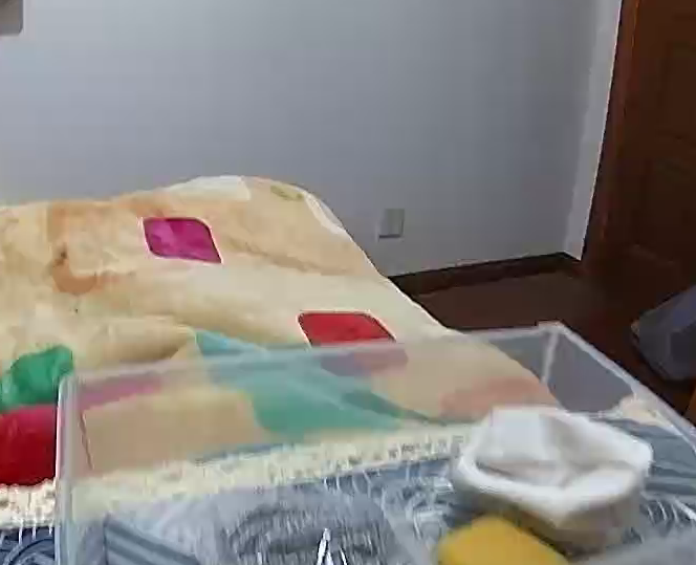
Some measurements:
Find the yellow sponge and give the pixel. 495,558
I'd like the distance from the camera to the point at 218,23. ~1.4 meters
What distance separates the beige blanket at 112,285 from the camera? ~0.6 meters
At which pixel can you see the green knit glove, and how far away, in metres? I don't see any green knit glove in this image.
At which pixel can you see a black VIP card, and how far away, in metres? I can't spot any black VIP card.
